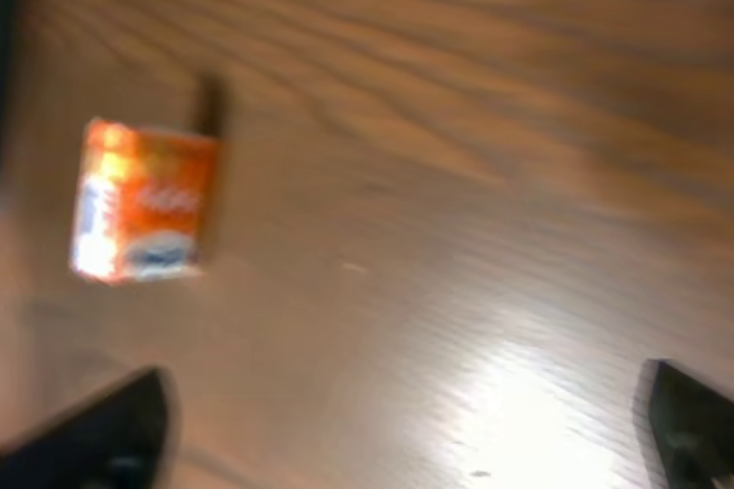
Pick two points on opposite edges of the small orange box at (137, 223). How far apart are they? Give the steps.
Actual size ≈ 7.3 cm
Endpoints: (129, 279), (153, 130)
Size in the image = √((153 - 129)² + (279 - 130)²) = 151 px
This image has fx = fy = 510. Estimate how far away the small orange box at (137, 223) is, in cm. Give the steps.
Depth = focal length · actual size / size in the image = 510 · 7.3 / 151 = 24.7 cm
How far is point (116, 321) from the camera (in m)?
0.328
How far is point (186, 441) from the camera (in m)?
0.290
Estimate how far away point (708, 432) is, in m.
0.073
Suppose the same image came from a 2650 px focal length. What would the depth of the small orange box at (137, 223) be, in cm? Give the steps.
Depth = focal length · actual size / size in the image = 2650 · 7.3 / 151 = 128.1 cm
